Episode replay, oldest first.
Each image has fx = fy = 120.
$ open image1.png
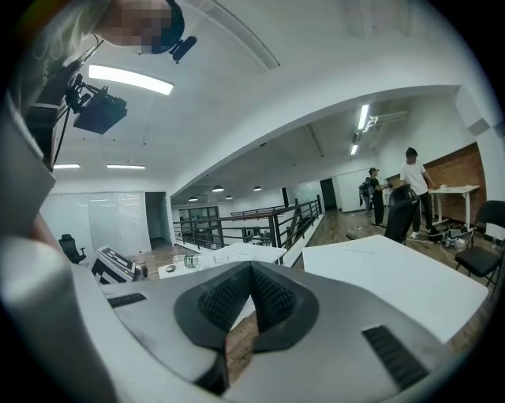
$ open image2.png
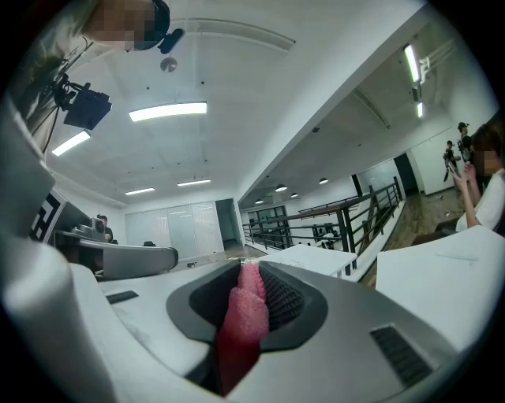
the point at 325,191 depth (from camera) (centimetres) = 605
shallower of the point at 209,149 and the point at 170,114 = point at 170,114
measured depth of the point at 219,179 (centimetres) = 530
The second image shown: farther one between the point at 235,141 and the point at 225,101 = point at 235,141
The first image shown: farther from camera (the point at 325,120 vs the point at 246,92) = point at 325,120
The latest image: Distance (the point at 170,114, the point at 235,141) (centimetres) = 231
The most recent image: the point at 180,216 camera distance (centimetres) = 468
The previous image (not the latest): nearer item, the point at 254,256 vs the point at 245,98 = point at 254,256
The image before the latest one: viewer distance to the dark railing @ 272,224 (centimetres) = 165
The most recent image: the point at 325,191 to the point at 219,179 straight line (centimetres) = 567
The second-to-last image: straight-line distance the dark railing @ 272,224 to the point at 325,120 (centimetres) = 350
